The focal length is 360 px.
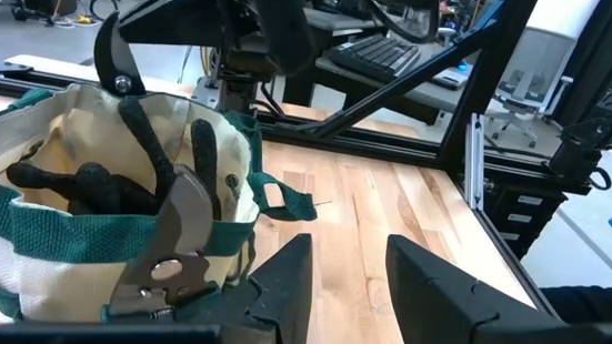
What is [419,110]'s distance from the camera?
0.768m

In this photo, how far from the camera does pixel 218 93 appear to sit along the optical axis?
1.845ft

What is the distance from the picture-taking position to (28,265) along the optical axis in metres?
0.140

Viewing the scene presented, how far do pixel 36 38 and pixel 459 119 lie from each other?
3743mm

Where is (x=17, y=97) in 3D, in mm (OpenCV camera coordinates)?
(-409, -106, 524)

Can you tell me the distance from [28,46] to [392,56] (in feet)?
10.719

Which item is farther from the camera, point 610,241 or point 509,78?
point 509,78

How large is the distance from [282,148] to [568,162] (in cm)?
49.7

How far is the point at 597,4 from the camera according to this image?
2915mm

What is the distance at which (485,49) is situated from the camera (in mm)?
503

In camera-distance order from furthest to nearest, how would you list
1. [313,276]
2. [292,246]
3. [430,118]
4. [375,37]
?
[375,37]
[430,118]
[313,276]
[292,246]

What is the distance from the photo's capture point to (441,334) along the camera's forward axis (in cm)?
6.8

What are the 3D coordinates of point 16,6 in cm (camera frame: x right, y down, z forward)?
(-267.9, -153.4, 345.9)

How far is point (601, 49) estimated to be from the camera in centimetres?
290.1

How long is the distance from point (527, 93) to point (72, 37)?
4154 mm

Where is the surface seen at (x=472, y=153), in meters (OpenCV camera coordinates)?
(0.254, -0.028, 0.539)

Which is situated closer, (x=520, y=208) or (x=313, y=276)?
(x=313, y=276)

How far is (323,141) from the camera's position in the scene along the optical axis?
56.9 cm

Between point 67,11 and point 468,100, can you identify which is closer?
point 468,100

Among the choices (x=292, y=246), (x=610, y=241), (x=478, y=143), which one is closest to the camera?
(x=292, y=246)

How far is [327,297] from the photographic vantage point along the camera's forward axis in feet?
1.048

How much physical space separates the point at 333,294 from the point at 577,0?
12.311ft

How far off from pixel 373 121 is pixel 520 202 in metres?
0.305
